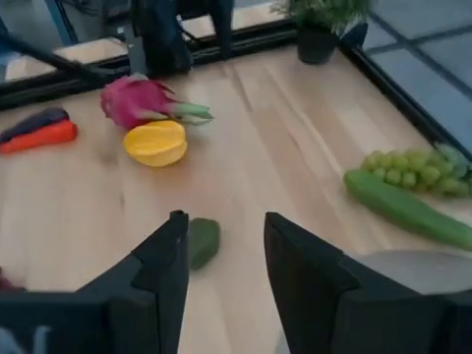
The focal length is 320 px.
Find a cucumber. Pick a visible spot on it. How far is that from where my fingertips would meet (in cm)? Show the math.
Where the fingertips would meet: at (221, 231), depth ≈ 10.9 cm
Cucumber: at (385, 200), depth ≈ 40.5 cm
Forward = object depth − fingertip depth = 40.5 − 10.9 = 29.6 cm
Right of the fingertips ≈ 23.9 cm
Down from the fingertips ≈ 1.1 cm
Straight-line distance = √(forward² + right² + down²) = √(29.6² + 23.9² + 1.1²) = 38.1 cm
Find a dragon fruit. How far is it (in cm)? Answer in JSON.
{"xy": [139, 102], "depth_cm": 50.5}
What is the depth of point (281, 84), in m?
0.605
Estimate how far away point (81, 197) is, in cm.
49.4
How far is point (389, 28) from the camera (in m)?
2.071
